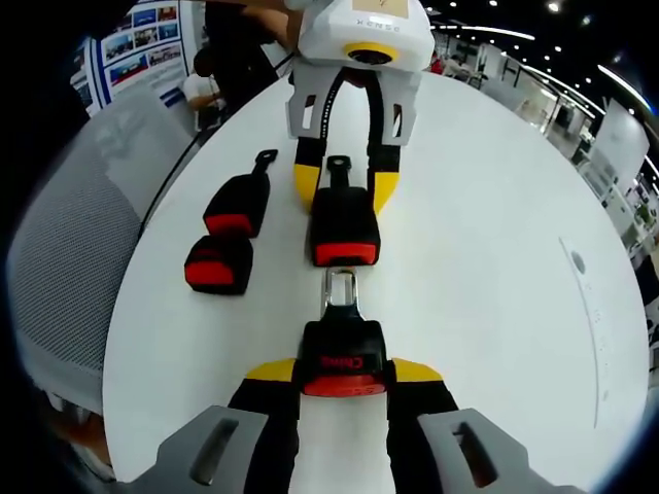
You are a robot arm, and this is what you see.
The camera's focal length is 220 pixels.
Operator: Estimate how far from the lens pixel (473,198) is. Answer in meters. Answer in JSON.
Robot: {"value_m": 0.231}
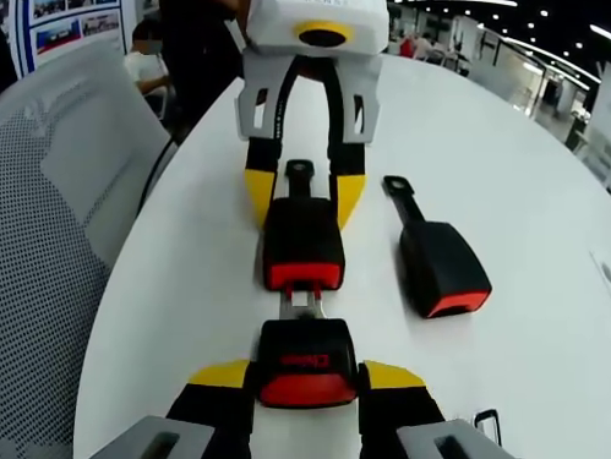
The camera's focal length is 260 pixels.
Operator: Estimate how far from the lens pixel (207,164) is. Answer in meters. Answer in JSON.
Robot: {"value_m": 0.281}
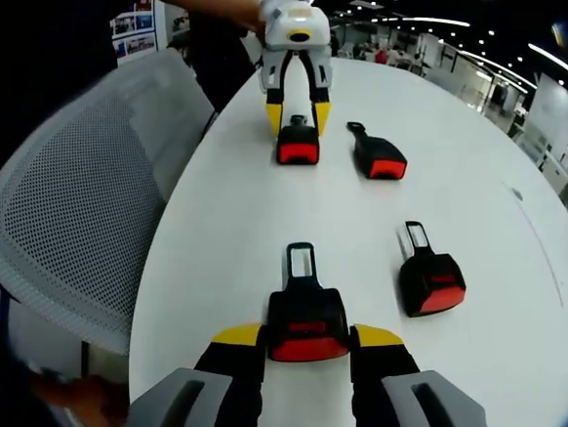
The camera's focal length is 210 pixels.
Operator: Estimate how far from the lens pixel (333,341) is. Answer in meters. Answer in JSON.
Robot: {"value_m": 0.101}
